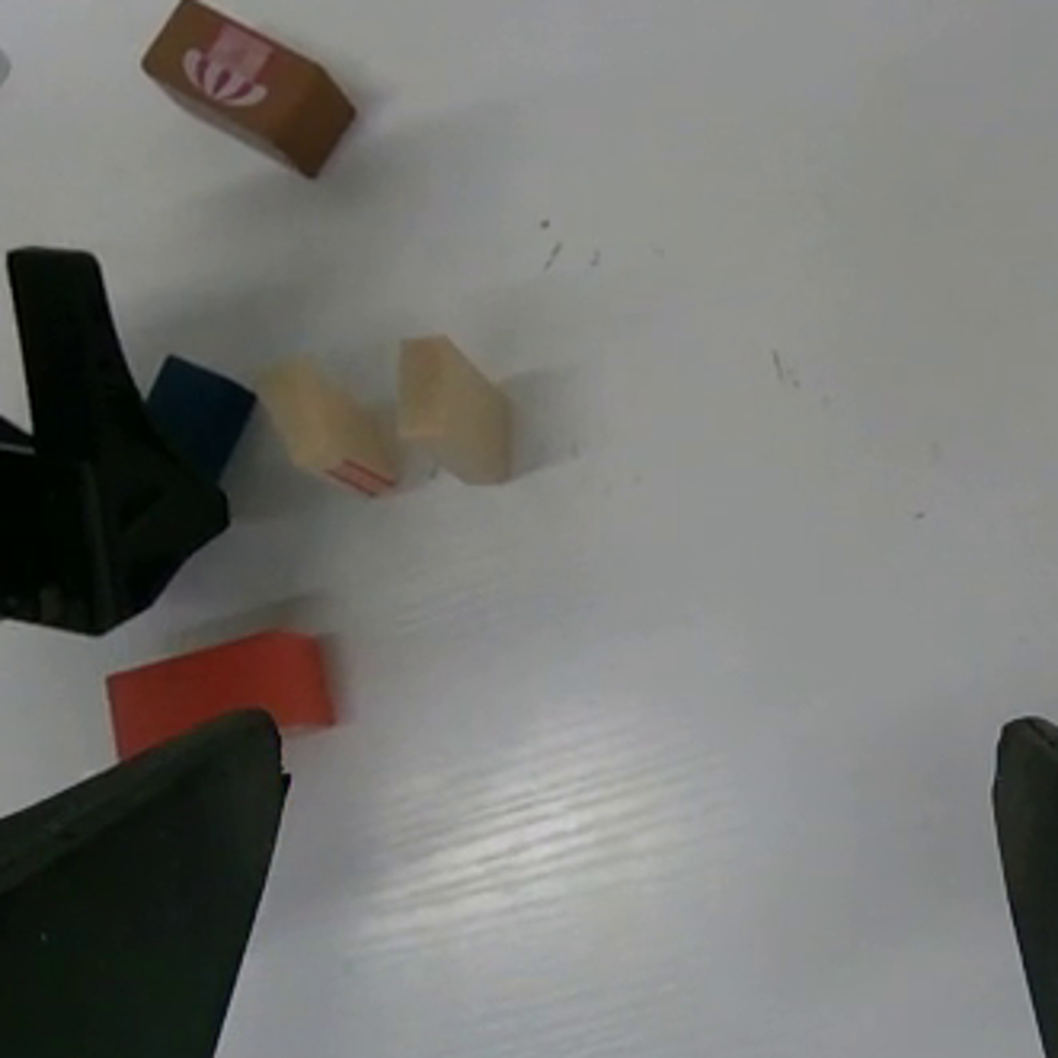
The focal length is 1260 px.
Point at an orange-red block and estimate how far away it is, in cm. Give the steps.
Location: (273, 672)
Edge pixels: (113, 707), (325, 676)
Apparent size = sqrt((325 - 113)**2 + (707 - 676)**2) = 214 px
True size ~ 6.4 cm
Distance from the camera = focal length * true size / apparent size = 1260 * 6.4 / 214 = 37.7 cm
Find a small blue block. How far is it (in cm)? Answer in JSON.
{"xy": [199, 410], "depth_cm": 40.9}
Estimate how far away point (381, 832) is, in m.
0.39
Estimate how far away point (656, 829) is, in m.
0.38
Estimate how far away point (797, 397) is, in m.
0.40
